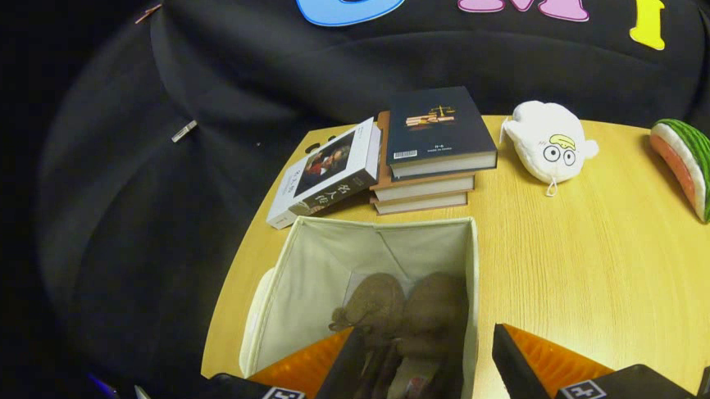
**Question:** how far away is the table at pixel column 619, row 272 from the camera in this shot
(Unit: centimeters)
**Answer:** Depth: 23.8 cm.

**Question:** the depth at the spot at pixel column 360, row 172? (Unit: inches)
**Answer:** Somewhere near 16.1 in.

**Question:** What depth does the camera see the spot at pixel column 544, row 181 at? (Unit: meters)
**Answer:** About 0.389 m from the camera.

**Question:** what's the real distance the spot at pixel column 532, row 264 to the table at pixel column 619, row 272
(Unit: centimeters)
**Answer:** That's roughly 15.1 cm.

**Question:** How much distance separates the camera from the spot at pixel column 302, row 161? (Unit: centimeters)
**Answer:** Close to 60.3 cm.

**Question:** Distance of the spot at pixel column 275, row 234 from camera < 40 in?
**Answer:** yes

